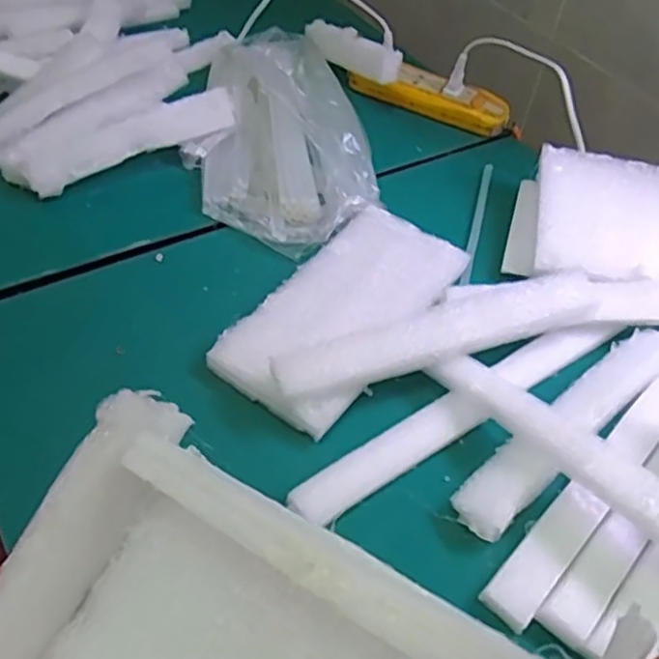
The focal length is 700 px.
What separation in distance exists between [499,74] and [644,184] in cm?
34.0

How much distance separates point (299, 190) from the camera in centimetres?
63.8

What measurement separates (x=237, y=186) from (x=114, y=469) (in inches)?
15.99

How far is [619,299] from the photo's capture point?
549 millimetres

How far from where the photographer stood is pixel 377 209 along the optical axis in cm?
61.0

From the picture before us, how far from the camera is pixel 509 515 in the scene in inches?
17.09

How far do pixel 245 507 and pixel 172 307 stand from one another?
13.11 inches

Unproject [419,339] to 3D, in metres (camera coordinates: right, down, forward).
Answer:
(0.062, 0.007, 0.479)

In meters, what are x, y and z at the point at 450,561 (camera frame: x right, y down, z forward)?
(0.074, 0.142, 0.428)

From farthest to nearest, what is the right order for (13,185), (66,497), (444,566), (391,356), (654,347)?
(13,185) > (654,347) > (391,356) > (444,566) > (66,497)

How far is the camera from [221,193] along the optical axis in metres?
0.631

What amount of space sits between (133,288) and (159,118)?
187mm

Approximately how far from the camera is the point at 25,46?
0.771m

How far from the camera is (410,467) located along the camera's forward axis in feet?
1.539

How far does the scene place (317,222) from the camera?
0.623 meters

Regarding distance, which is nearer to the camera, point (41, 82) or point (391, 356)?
point (391, 356)

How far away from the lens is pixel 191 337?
0.544 meters

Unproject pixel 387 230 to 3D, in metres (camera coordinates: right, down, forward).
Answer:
(0.050, -0.085, 0.600)

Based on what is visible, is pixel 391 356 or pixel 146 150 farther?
pixel 146 150

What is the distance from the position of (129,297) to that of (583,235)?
390mm

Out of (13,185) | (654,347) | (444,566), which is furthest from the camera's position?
(13,185)

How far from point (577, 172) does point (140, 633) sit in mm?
550

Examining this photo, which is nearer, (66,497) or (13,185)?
(66,497)
